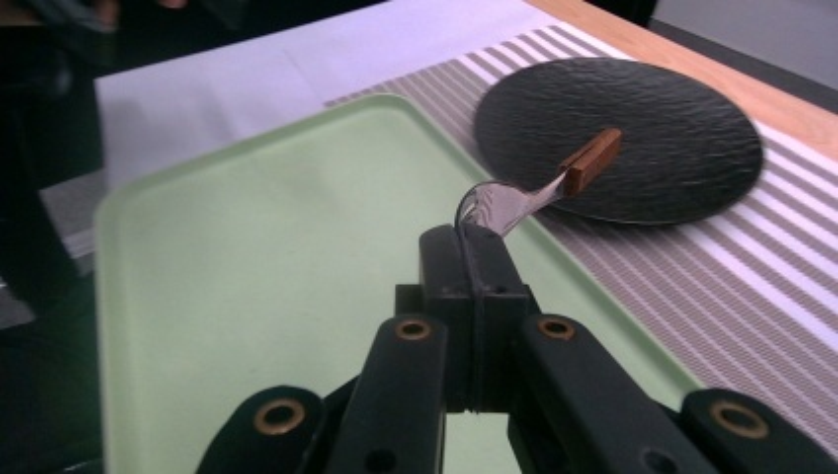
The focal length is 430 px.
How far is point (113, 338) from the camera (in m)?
0.254
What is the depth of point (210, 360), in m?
0.247
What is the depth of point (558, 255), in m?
0.268
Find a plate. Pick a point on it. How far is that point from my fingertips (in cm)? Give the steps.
Where the fingertips would meet: pixel (452, 261), depth ~ 11.2 cm
Plate: pixel (682, 127), depth ~ 33.8 cm
Forward = object depth - fingertip depth = 33.8 - 11.2 = 22.6 cm
Right of the fingertips ~ 20.1 cm
Down from the fingertips ~ -9.3 cm
Total distance = sqrt(forward**2 + right**2 + down**2) = sqrt(22.6**2 + 20.1**2 + (-9.3)**2) = 31.6 cm
